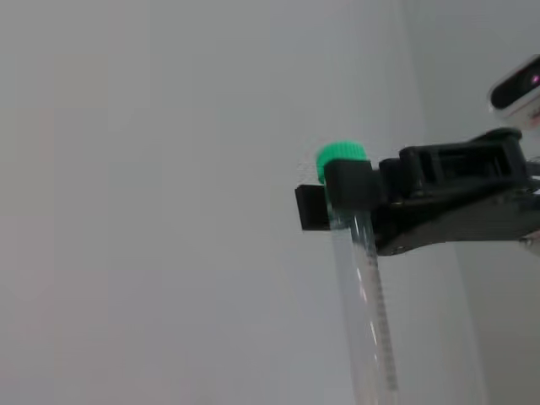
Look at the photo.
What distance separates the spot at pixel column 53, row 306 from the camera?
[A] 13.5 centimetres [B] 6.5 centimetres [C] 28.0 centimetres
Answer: C
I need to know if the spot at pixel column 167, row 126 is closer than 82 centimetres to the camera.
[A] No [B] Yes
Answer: B
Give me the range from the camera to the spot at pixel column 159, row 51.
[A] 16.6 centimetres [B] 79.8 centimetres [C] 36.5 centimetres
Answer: C
